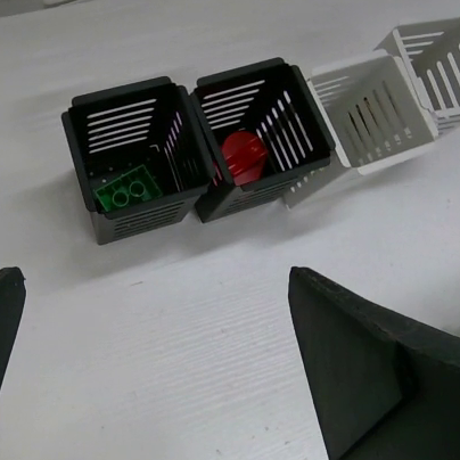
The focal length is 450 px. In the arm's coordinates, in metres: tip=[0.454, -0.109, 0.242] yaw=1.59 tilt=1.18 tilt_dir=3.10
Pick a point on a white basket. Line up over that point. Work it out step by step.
White basket: at (449, 57)
Where the gripper would land: (123, 325)
Offset right in the image ≈ 0.274 m
Offset up in the image ≈ 0.223 m
Image right, in the arm's axes = (cos(yaw), sin(yaw)) = (cos(1.59), sin(1.59)) = (-0.019, 1.000)
Image up, in the arm's axes = (-sin(yaw), cos(yaw)) = (-1.000, -0.019)
Move = offset right · image right + offset up · image up = 0.274 · (-0.019, 1.000) + 0.223 · (-1.000, -0.019) = (-0.228, 0.270) m
Target = tip + move = (0.454, -0.109) + (-0.228, 0.270) = (0.226, 0.161) m
Distance to move = √((-0.228)² + 0.270²) = 0.353 m
Lined up already (within 0.02 m)? 0.353 ≥ 0.02, so no
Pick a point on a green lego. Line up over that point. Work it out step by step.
Green lego: at (136, 187)
Where the gripper would land: (123, 325)
Offset right in the image ≈ 0.007 m
Offset up in the image ≈ 0.113 m
Image right, in the arm's axes = (cos(yaw), sin(yaw)) = (cos(1.59), sin(1.59)) = (-0.019, 1.000)
Image up, in the arm's axes = (-sin(yaw), cos(yaw)) = (-1.000, -0.019)
Move = offset right · image right + offset up · image up = 0.007 · (-0.019, 1.000) + 0.113 · (-1.000, -0.019) = (-0.113, 0.005) m
Target = tip + move = (0.454, -0.109) + (-0.113, 0.005) = (0.341, -0.104) m
Distance to move = √((-0.113)² + 0.005²) = 0.113 m
Lined up already (within 0.02 m)? 0.113 ≥ 0.02, so no
